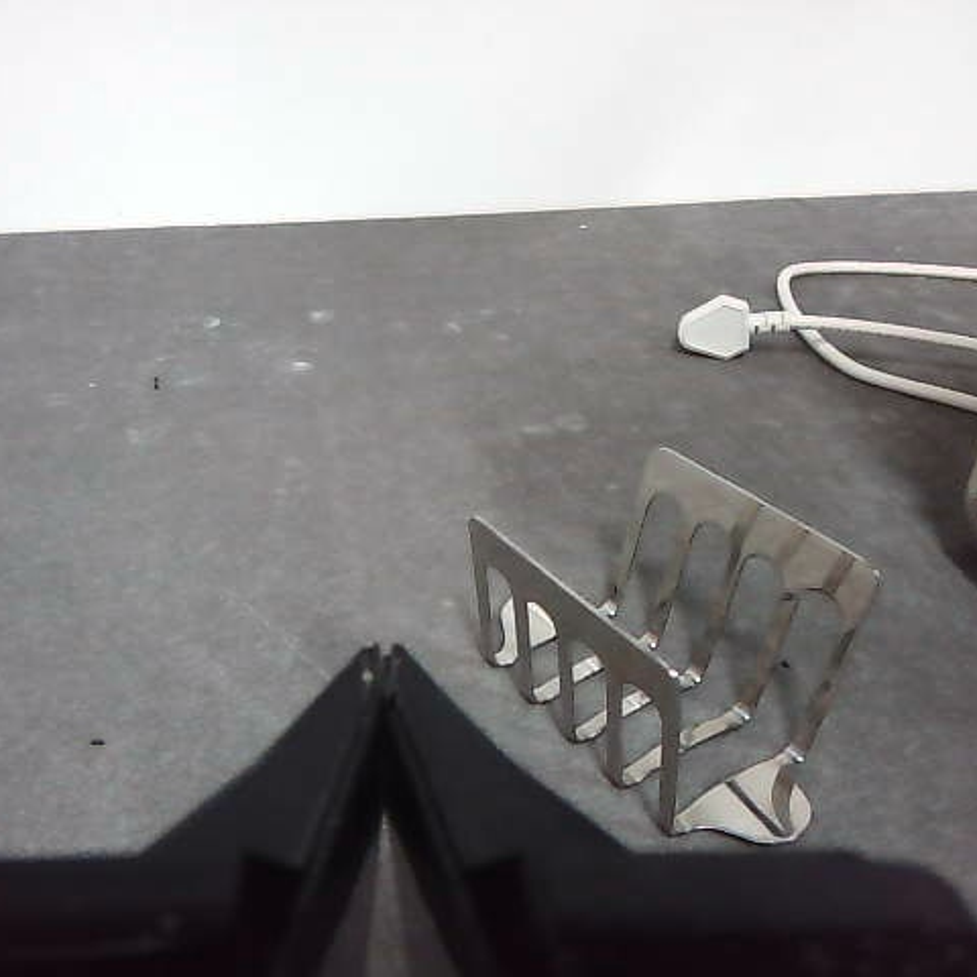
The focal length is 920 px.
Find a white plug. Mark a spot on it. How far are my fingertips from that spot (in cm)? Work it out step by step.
Where the fingertips would meet: pixel (381, 676), depth ≈ 13.3 cm
White plug: pixel (717, 324), depth ≈ 50.5 cm
Forward = object depth - fingertip depth = 50.5 - 13.3 = 37.2 cm
Right of the fingertips ≈ 18.3 cm
Down from the fingertips ≈ -11.7 cm
Distance = sqrt(forward^2 + right^2 + down^2) = sqrt(37.2^2 + 18.3^2 + (-11.7)^2) = 43.1 cm
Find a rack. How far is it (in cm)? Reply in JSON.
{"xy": [672, 636], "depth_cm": 31.7}
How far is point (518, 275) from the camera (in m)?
0.62
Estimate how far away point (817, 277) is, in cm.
61.3
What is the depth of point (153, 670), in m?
0.30
